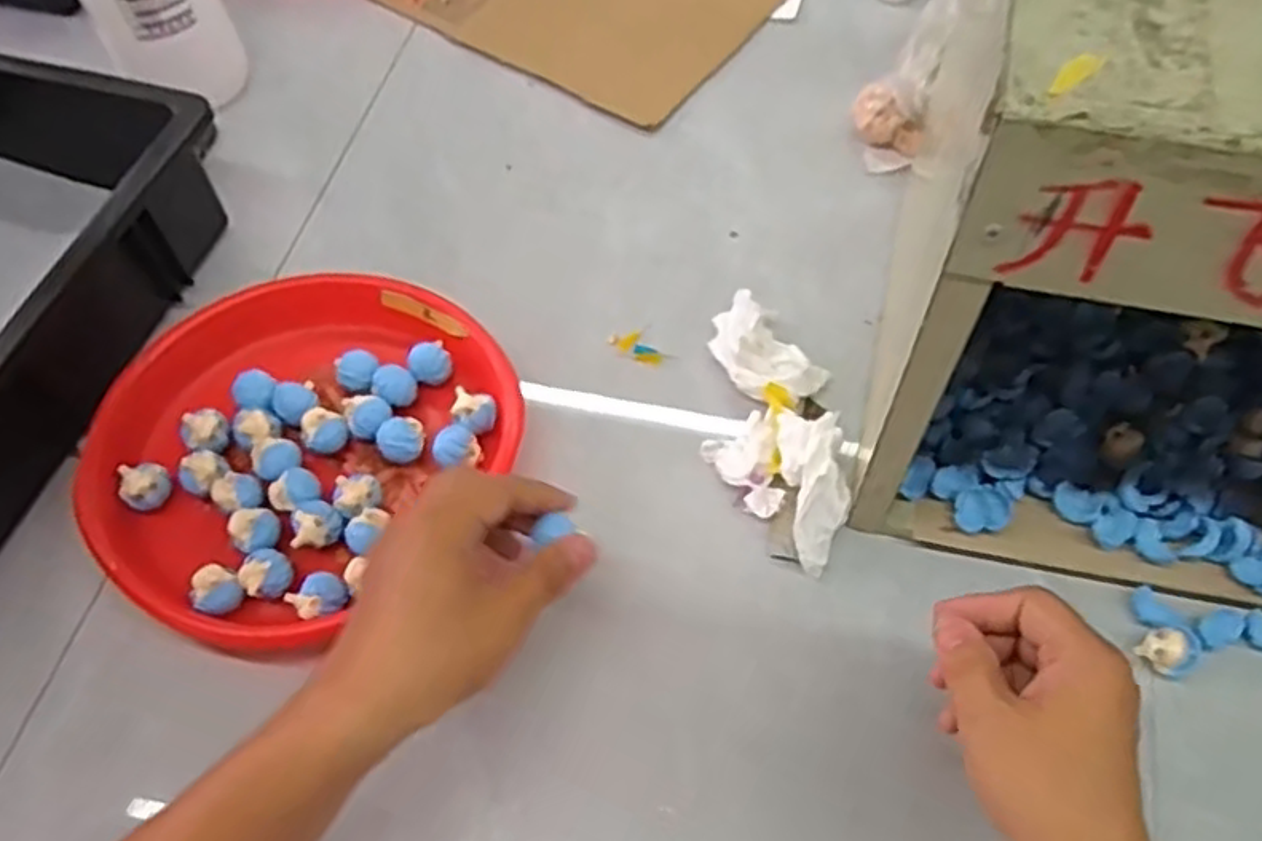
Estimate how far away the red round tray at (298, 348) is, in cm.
55.2
